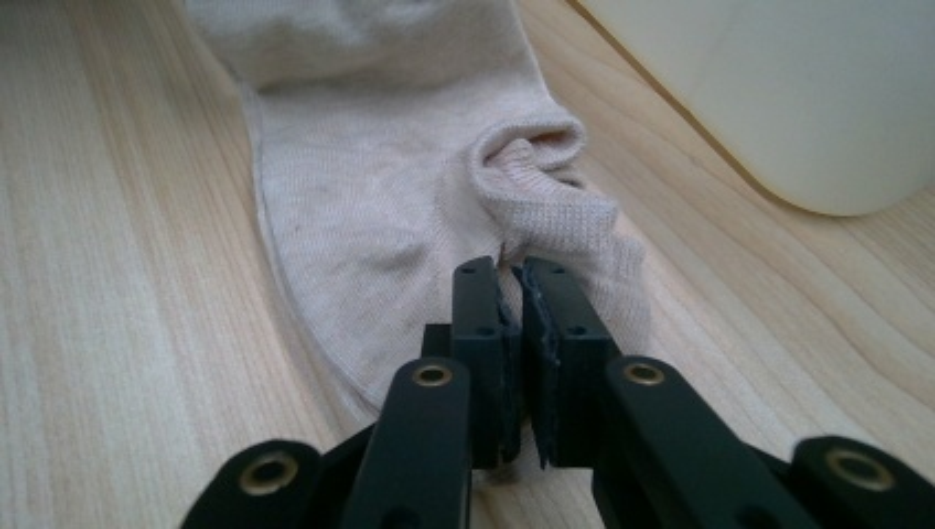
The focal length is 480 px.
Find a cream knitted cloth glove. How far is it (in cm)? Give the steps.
Pixel: (417, 139)
Endpoints: (261, 226), (576, 123)
Size in pixels = √((576 - 261)² + (226 - 123)²) = 331 px
True size ≈ 8.4 cm
Distance from the camera = focal length × true size / size in pixels = 480 × 8.4 / 331 = 12.2 cm
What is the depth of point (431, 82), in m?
0.138
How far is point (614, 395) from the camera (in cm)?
6.2
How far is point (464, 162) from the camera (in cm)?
11.6
